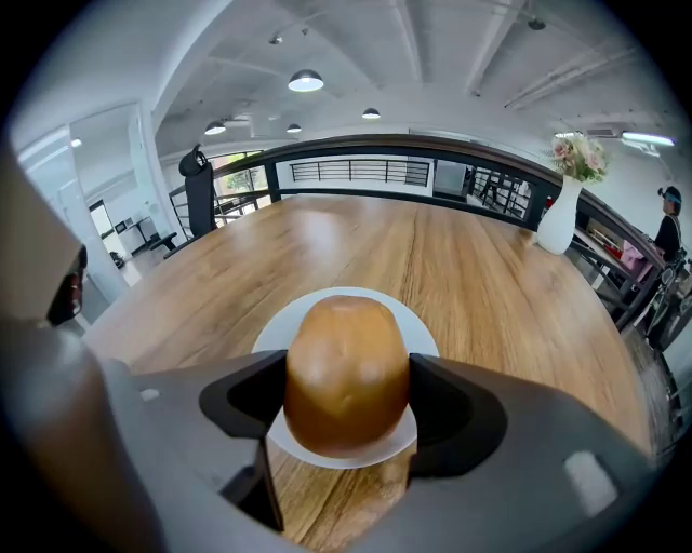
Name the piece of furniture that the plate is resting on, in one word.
Table
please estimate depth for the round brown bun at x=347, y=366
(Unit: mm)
63 mm.
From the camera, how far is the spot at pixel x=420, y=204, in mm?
495 mm.
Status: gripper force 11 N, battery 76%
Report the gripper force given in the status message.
11 N
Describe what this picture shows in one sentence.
A gripper holds a round brown bread-like item over a white plate on a wooden table, with a vase of flowers and a railing further back in a bright indoor space.
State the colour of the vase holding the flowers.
The vase is white.
